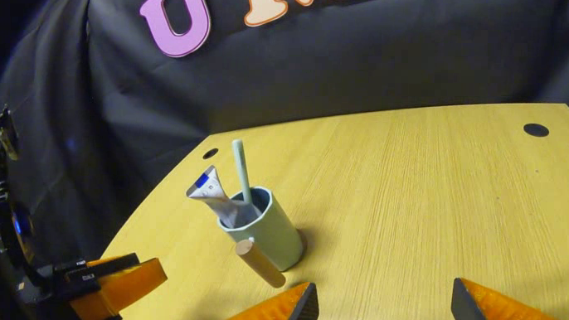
The camera's distance to the wooden handle near (260, 263) comes out to 0.263 meters.
Going straight from pixel (241, 68) to pixel (260, 204) covers 0.504 meters.
Pixel (366, 148) appears at a camera distance of 0.488 meters.
The distance separating the wooden handle near (260, 263) and pixel (413, 113) is roughly 0.484 meters.
Comparing pixel (260, 204) with pixel (413, 113), the object at greater depth is pixel (413, 113).
Comparing how far pixel (456, 225) and pixel (241, 68) are from the camera, the nearer is pixel (456, 225).
Compared with pixel (233, 191), pixel (227, 75) is farther from the lens by 0.185 meters.
